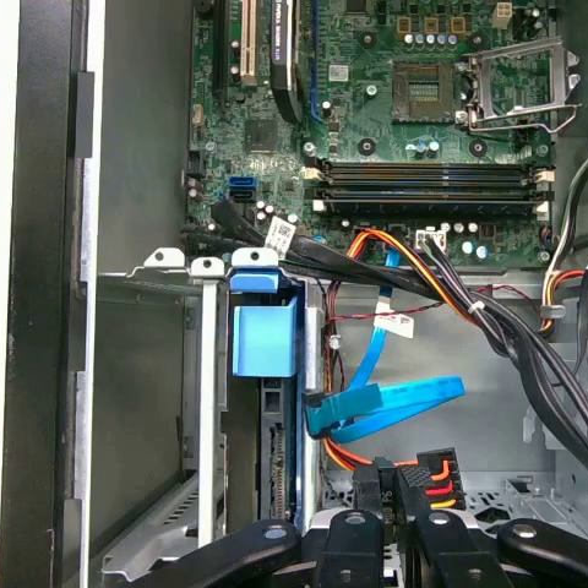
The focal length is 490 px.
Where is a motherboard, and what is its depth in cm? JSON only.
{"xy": [337, 125], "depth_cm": 32.5}
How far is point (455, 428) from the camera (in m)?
0.335
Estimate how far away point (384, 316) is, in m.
0.274
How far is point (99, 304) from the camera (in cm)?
22.3
